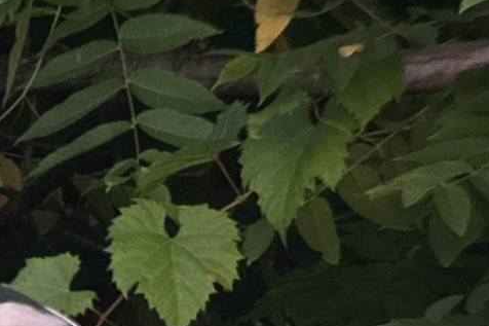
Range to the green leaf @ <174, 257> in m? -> 3.39 m
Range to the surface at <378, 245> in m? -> 3.74 m
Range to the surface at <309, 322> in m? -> 3.77 m
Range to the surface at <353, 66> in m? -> 3.41 m
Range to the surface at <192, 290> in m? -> 3.36 m
